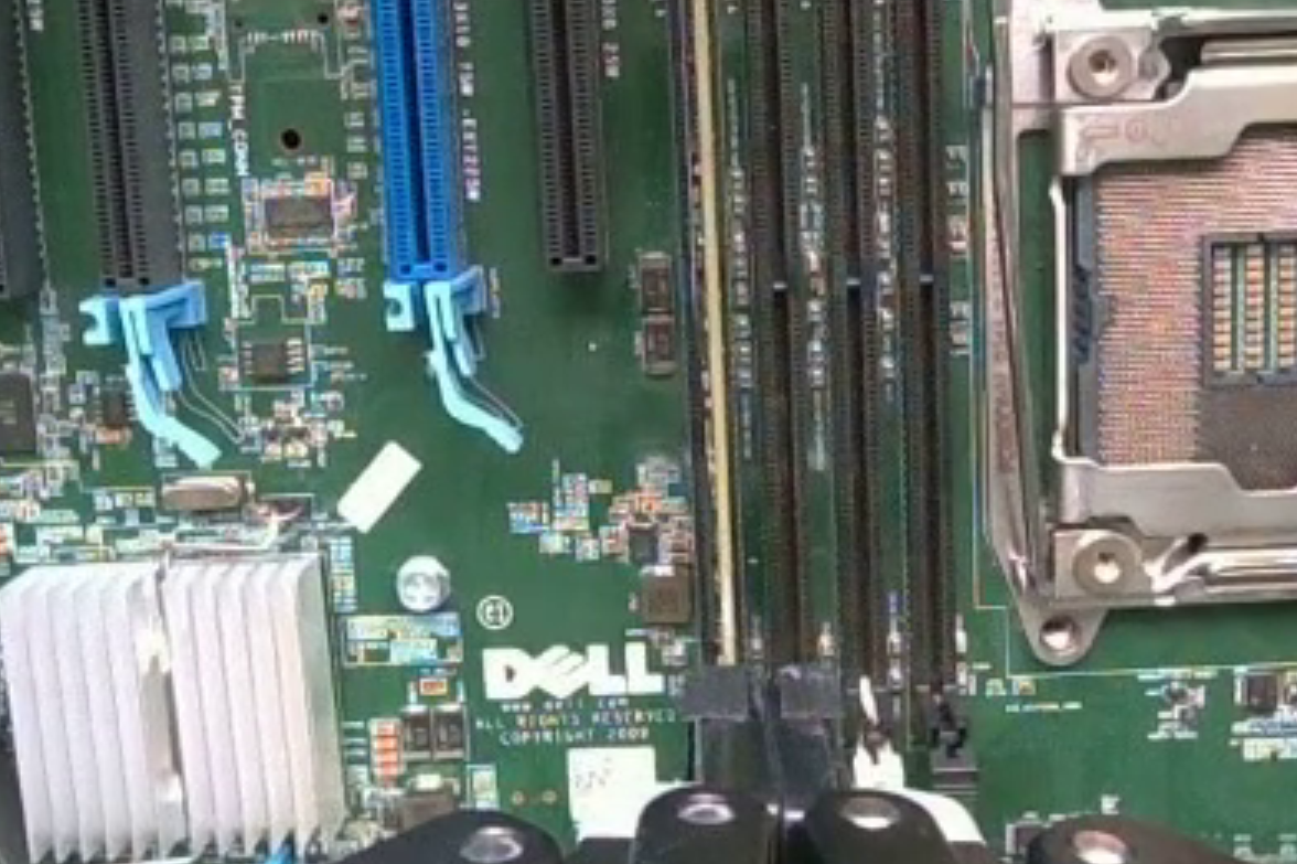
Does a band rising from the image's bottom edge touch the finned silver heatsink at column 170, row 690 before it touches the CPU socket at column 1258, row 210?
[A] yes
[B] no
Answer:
A
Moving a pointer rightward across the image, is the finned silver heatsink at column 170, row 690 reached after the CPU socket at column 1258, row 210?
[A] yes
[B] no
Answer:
B
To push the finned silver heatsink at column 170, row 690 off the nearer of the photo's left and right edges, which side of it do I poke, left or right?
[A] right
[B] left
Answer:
A
